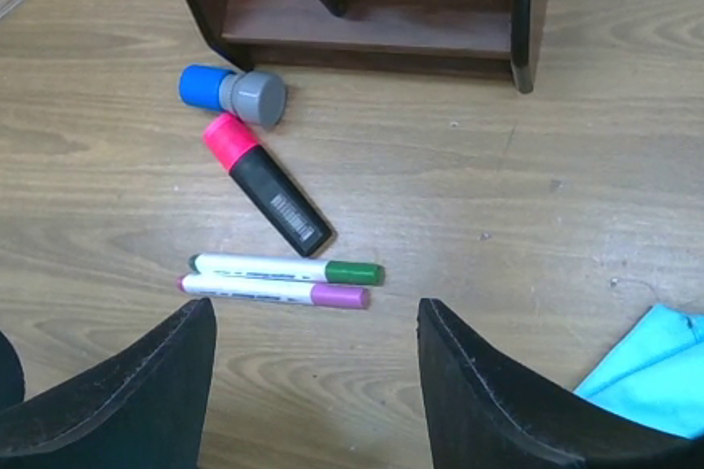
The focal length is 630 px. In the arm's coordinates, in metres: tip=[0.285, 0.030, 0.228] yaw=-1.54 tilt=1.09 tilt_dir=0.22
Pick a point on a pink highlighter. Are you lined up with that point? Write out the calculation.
Pink highlighter: pixel (266, 182)
Where the gripper would land if lowered straight down: (460, 332)
Error right in the picture ≈ -0.111 m
Error up in the picture ≈ 0.091 m
Picture right, in the arm's axes = (cos(yaw), sin(yaw)) = (cos(-1.54), sin(-1.54)) = (0.031, -1.000)
Picture up, in the arm's axes = (-sin(yaw), cos(yaw)) = (1.000, 0.031)
Move = error right · picture right + error up · picture up = -0.111 · (0.031, -1.000) + 0.091 · (1.000, 0.031) = (0.088, 0.114) m
Goal = tip + move = (0.285, 0.030) + (0.088, 0.114) = (0.373, 0.144) m
Length of the move = √(0.088² + 0.114²) = 0.144 m
Lined up (within 0.02 m)? 0.144 ≥ 0.02, so no
